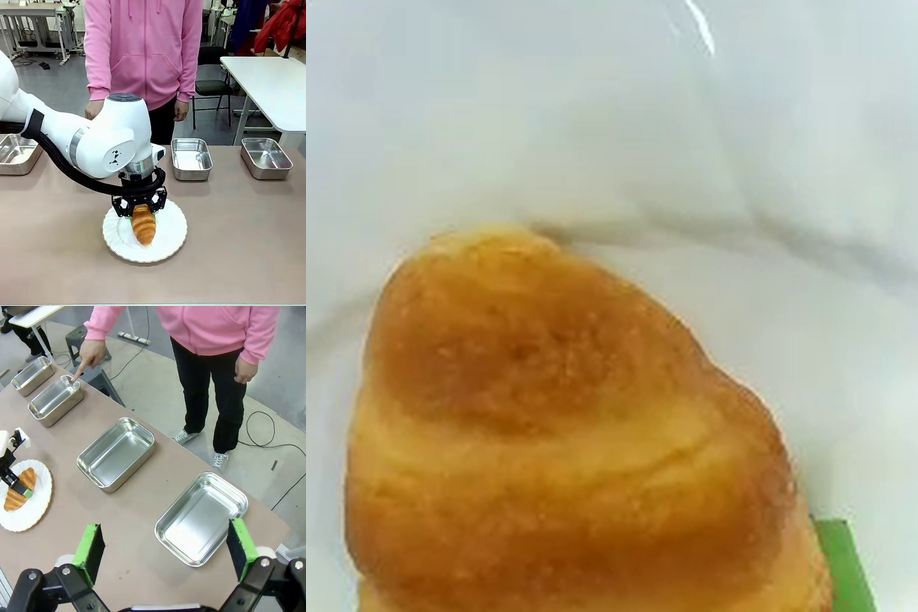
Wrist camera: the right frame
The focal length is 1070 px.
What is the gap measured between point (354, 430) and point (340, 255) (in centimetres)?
1.9

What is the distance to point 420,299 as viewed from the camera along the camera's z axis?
0.345ft

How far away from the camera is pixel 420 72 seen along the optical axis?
10.5cm

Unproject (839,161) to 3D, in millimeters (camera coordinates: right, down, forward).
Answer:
(25, -16, 116)

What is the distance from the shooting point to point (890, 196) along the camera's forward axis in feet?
0.39

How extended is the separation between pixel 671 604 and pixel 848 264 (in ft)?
0.15

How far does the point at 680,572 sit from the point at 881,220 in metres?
0.05

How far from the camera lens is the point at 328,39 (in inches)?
3.97

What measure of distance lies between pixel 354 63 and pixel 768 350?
5.9cm

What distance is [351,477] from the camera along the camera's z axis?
10.7cm

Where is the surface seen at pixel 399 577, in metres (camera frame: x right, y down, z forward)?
(-0.021, 0.027, 0.104)

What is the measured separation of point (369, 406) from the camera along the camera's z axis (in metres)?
0.11

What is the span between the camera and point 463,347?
3.95 inches

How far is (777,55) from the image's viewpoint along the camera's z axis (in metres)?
0.11

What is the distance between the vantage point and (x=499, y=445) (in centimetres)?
9.9

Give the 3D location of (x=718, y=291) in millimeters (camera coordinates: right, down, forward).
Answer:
(12, -2, 124)

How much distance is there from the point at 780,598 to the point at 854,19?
0.201 ft

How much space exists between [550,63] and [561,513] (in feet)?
0.15
